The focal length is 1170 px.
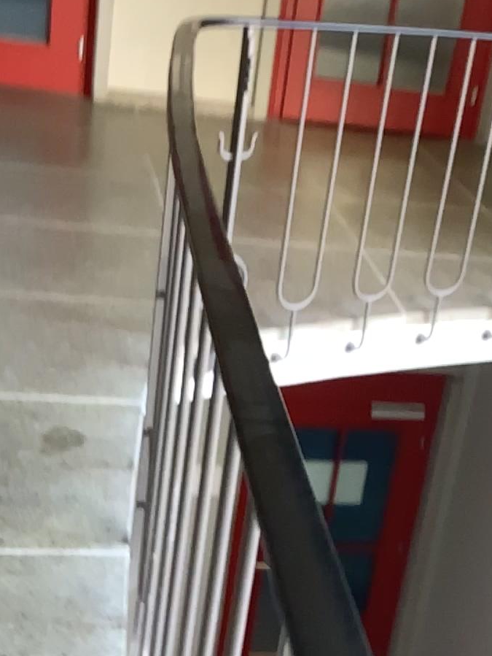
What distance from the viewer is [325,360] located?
3.78 metres

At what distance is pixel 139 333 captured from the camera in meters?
3.40

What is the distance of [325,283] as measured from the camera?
4.04 meters

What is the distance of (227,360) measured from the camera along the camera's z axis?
3.72ft

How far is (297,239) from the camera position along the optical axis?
4361 millimetres

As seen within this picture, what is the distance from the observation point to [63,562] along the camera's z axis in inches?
90.9

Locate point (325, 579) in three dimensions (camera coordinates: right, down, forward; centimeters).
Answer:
(5, 17, 78)

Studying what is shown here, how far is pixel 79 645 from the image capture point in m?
2.09

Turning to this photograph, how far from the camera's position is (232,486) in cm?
111

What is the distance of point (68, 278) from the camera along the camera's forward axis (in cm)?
369
